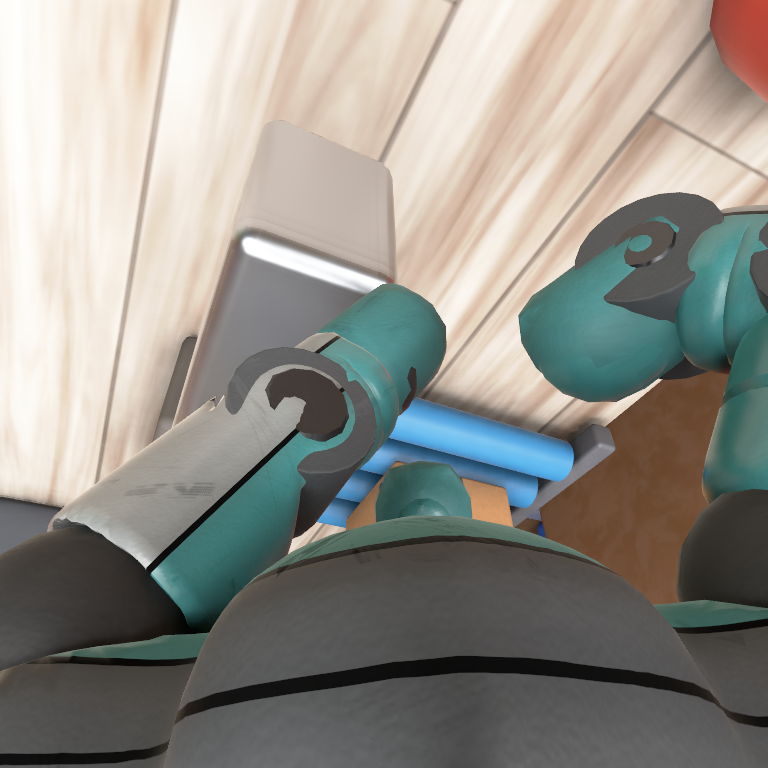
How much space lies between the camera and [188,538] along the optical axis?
0.206 feet

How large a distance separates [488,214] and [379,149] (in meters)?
0.092

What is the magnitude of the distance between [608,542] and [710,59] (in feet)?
1.896

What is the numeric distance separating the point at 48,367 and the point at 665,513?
2.230 ft

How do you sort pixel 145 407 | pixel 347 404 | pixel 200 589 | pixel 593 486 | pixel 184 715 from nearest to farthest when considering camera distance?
pixel 184 715 → pixel 200 589 → pixel 347 404 → pixel 145 407 → pixel 593 486

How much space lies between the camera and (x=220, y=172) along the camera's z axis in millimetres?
383

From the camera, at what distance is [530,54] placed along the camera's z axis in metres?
0.332

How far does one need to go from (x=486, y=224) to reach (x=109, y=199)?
0.877ft

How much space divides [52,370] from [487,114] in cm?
43.6

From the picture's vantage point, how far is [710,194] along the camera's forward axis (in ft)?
1.317

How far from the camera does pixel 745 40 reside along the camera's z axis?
0.948 ft

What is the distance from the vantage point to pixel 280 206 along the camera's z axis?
7.63 inches

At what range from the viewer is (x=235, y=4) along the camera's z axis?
0.311 m

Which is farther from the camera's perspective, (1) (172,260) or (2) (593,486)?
(2) (593,486)

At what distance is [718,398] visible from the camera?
2.132 ft

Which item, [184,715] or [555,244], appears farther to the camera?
[555,244]

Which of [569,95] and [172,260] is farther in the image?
[172,260]

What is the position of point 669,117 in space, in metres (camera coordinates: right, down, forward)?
(0.181, -0.169, 0.360)

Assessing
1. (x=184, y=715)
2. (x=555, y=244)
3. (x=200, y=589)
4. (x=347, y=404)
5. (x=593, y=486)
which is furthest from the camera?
(x=593, y=486)

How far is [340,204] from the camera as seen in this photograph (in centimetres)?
21.1

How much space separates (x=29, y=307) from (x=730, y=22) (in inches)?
20.44

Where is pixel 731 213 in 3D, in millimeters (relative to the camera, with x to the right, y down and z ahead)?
(48, -23, 78)

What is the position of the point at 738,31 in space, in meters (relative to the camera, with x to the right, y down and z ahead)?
(0.183, -0.182, 0.294)
